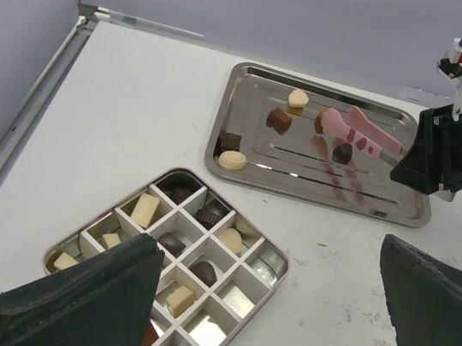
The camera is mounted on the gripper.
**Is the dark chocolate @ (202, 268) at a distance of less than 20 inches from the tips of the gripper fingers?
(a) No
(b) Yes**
b

